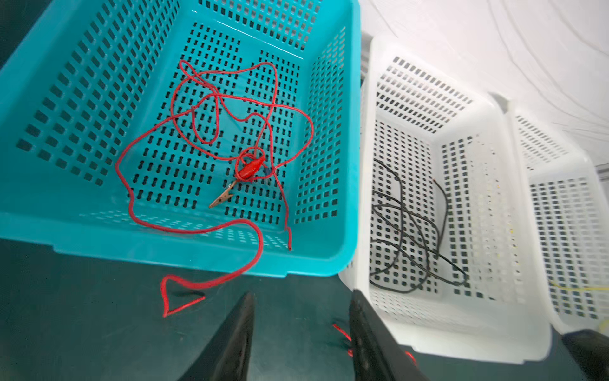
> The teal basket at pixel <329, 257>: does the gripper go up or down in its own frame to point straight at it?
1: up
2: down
2
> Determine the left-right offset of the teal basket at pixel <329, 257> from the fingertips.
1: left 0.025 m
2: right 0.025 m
2
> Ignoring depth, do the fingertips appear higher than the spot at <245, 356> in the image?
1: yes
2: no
1
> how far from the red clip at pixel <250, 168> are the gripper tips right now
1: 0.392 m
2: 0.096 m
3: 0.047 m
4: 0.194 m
4
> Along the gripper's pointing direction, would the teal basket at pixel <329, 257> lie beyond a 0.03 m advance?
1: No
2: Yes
2
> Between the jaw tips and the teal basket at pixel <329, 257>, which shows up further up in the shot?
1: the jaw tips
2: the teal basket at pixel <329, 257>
2
